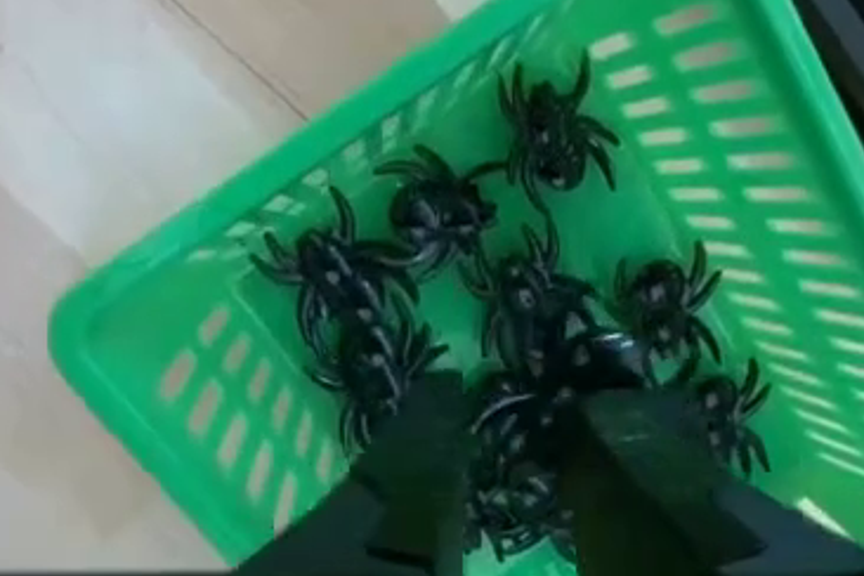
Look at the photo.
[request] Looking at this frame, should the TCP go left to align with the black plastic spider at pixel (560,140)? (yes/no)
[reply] No
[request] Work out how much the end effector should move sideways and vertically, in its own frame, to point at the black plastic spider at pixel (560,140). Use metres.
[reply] Right 0.011 metres; up 0.029 metres
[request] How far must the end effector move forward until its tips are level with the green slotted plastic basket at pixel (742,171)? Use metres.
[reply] 0.043 metres
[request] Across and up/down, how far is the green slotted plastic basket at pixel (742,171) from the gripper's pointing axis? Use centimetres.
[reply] Right 4.2 centimetres; up 2.7 centimetres
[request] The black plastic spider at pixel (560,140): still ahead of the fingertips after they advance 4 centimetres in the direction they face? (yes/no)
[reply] Yes
